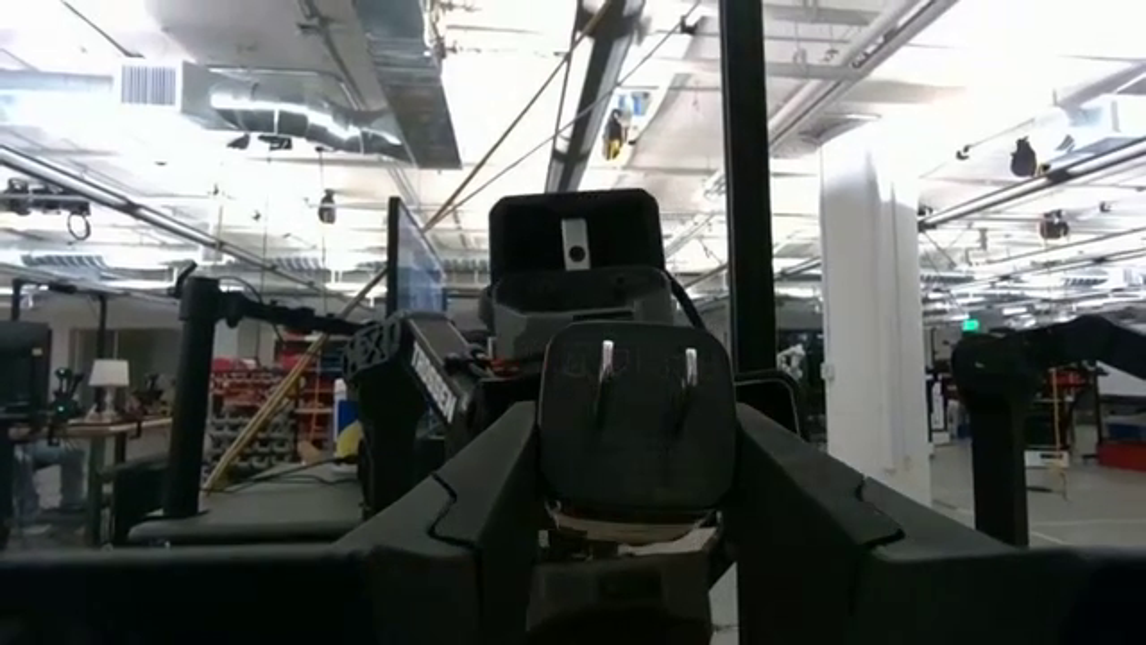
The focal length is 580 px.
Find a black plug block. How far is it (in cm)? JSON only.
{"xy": [636, 421], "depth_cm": 9.2}
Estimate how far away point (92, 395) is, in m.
3.979
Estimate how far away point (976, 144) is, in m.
3.963
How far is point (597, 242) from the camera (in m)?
0.201
